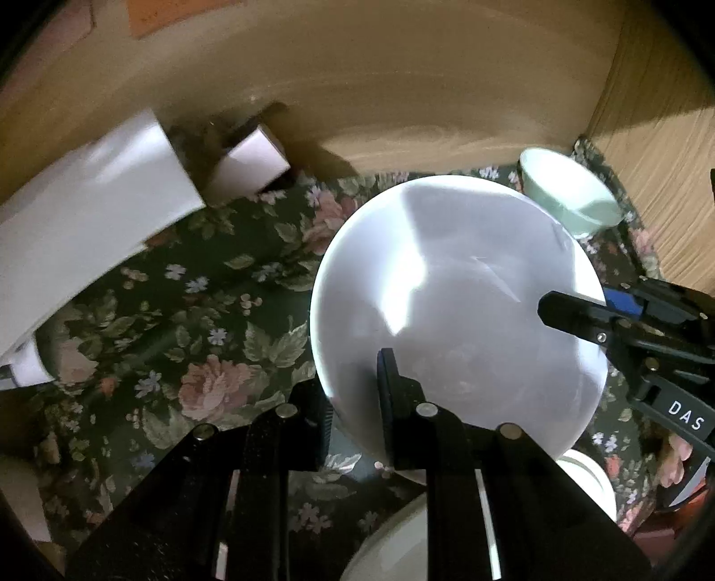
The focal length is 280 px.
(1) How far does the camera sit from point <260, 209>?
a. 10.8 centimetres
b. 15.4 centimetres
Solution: b
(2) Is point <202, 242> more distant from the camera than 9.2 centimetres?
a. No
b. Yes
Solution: b
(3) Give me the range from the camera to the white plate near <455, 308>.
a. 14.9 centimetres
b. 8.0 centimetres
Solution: a
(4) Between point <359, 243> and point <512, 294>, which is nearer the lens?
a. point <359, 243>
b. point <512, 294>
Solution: a
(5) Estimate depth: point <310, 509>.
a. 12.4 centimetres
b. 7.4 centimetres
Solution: a
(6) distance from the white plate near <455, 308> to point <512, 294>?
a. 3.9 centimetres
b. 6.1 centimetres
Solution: a
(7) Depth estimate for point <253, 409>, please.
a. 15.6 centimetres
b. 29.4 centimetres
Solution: a
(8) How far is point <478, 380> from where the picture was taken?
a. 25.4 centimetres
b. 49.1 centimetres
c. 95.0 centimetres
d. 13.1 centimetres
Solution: d
